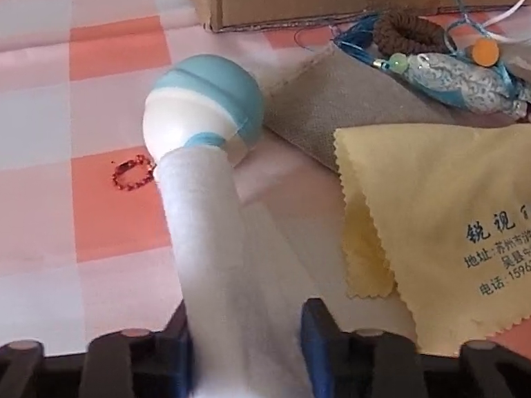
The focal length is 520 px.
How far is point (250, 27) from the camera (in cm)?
28.2
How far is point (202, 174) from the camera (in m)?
0.16
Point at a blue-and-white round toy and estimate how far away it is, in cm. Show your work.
Position in the image: (208, 99)
Endpoints: (145, 107), (263, 110)
Size in pixels = sqrt((263 - 145)**2 + (110 - 107)**2) = 118 px
Real size ~ 4.5 cm
Distance from the camera = focal length * real size / size in pixels = 520 * 4.5 / 118 = 19.8 cm
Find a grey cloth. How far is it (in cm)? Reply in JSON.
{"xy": [338, 93], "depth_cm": 22.7}
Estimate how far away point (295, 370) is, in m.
0.13
